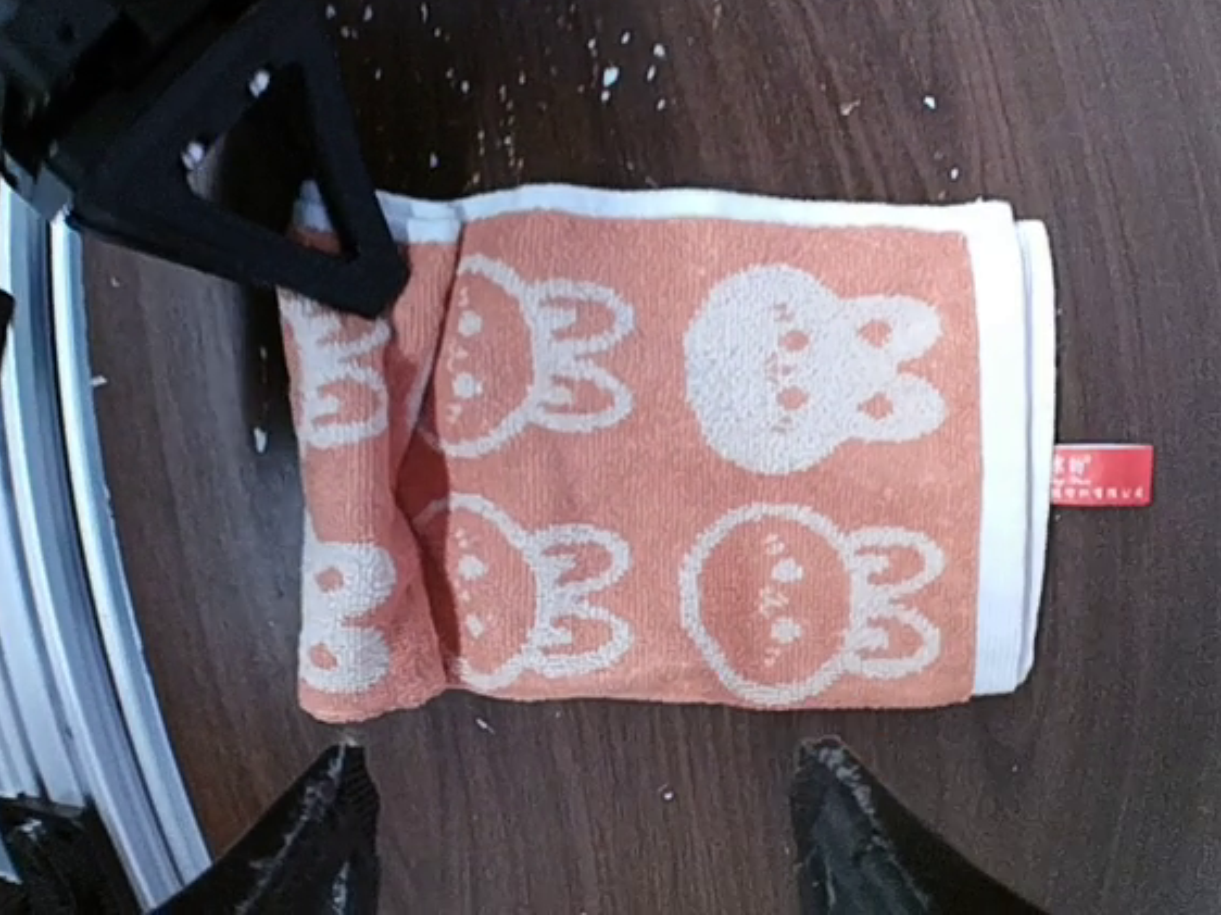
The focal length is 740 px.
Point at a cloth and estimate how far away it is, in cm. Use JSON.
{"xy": [661, 446], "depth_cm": 18.5}
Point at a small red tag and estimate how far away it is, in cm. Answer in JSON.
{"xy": [1091, 474], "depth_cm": 17.5}
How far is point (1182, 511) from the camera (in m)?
0.17
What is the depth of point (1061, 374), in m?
0.18
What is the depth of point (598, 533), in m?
0.18
